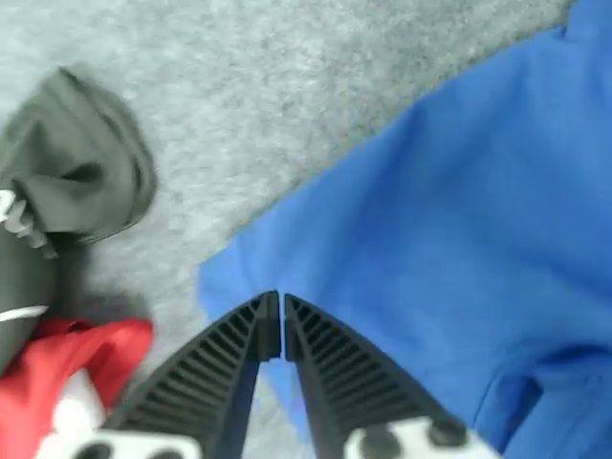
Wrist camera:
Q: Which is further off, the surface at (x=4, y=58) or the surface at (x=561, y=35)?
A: The surface at (x=4, y=58) sits farther back.
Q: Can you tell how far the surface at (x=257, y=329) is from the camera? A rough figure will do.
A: Maybe 0.12 m.
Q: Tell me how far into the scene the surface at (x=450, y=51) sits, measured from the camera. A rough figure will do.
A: I'd estimate 0.20 m.
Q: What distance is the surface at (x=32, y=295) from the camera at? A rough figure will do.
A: I'd estimate 0.20 m.
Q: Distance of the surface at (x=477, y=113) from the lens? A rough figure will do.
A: Its depth is about 0.19 m.
